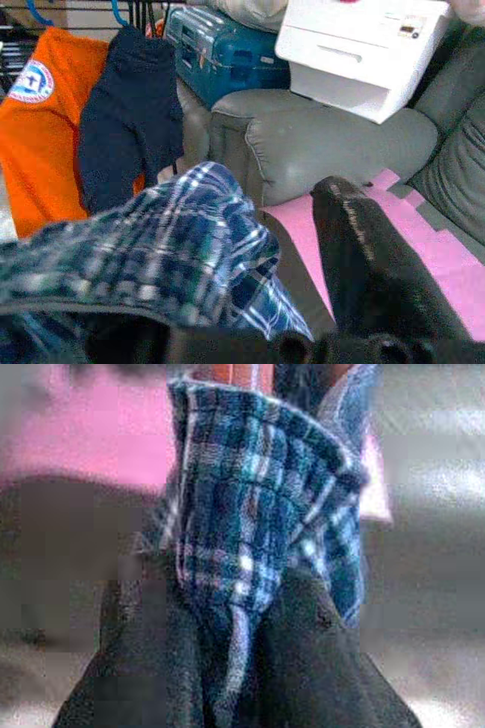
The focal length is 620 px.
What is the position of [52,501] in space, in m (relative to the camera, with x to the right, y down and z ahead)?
(-0.273, -0.063, 0.848)

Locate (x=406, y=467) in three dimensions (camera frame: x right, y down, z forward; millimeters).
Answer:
(241, -117, 944)

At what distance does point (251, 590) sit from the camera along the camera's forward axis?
0.072 meters

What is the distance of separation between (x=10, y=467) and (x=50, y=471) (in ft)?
0.186

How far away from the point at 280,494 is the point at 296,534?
0.012 m

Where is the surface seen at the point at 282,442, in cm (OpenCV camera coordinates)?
(0.5, -1.3, 7.6)

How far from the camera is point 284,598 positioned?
0.248ft

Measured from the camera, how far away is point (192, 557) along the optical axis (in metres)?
0.073

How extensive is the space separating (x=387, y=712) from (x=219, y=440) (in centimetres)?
3.6

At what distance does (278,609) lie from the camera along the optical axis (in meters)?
0.074

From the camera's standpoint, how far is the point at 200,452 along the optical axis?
0.074 m

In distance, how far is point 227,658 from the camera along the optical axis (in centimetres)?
7.0

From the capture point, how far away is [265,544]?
7.4cm

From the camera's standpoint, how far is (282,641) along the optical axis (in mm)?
69

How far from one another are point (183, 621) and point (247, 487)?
0.058 ft

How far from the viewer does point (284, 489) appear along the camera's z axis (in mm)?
76

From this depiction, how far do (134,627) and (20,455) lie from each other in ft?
2.746
